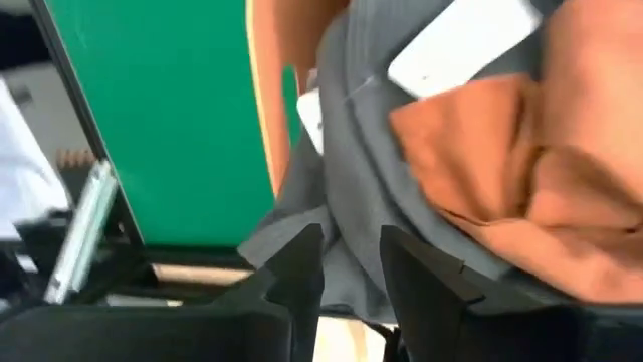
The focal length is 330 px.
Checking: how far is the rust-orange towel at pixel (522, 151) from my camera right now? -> About 4.9 in
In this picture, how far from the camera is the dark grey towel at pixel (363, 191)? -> About 5.4 in
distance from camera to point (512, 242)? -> About 4.8 in
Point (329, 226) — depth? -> About 5.7 in
